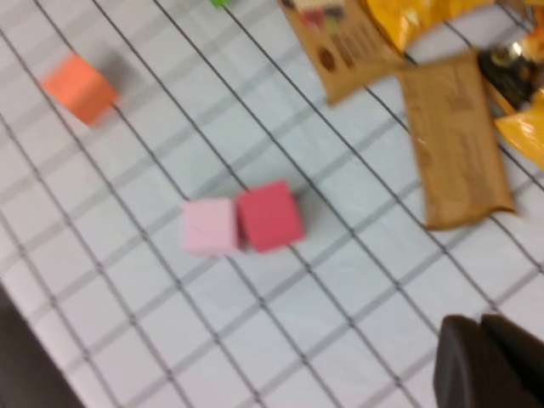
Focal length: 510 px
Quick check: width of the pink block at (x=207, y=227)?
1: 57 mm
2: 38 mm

2: 38 mm

